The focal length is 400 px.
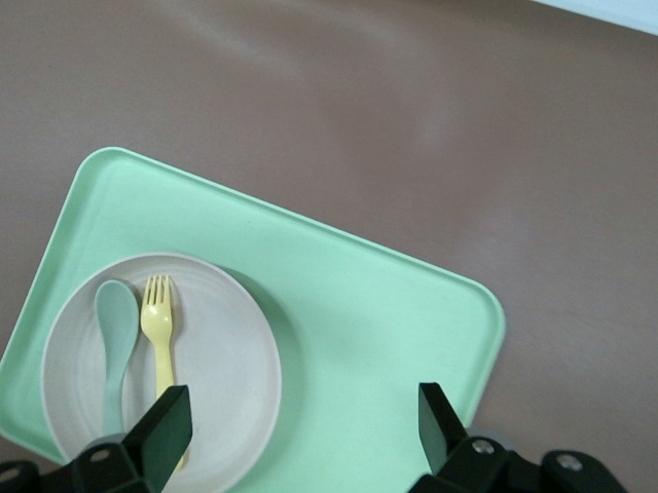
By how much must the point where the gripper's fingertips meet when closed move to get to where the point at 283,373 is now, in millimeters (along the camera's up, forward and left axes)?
(-43, 162, 29)

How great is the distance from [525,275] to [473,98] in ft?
0.497

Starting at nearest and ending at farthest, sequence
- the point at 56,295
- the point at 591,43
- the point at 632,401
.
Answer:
the point at 632,401 < the point at 591,43 < the point at 56,295

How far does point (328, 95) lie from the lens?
34.1 cm

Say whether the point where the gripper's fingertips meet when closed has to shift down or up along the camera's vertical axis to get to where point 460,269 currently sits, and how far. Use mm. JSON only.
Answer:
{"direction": "up", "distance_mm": 43}

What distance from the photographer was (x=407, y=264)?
0.322 meters

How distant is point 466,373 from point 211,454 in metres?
0.216

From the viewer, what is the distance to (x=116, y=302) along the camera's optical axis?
12.92 inches

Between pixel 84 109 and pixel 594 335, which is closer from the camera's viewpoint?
pixel 594 335

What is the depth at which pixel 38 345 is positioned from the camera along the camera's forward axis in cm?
35.1

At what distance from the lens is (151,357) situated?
332 millimetres

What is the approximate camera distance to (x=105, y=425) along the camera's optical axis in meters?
0.322

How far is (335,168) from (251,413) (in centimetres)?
21.3

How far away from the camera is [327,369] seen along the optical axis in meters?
0.322

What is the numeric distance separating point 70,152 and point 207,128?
0.133 meters

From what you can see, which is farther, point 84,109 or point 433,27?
point 84,109

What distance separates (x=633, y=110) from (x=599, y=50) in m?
0.056

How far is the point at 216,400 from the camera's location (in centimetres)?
32.7

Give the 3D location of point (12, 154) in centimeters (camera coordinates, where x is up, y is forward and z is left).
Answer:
(8.8, 37.0, 29.9)

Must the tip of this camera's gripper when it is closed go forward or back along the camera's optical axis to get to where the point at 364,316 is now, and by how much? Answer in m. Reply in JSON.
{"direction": "forward", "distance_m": 0.158}

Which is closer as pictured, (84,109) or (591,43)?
(591,43)

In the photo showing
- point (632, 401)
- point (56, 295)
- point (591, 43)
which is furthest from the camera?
point (56, 295)

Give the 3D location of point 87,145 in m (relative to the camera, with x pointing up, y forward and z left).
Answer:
(0.095, 0.362, 0.224)

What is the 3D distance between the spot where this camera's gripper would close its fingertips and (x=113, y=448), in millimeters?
74

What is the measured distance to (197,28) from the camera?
358 mm

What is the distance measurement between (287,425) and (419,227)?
19.4cm

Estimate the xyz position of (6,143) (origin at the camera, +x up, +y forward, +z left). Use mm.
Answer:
(99, 371, 306)
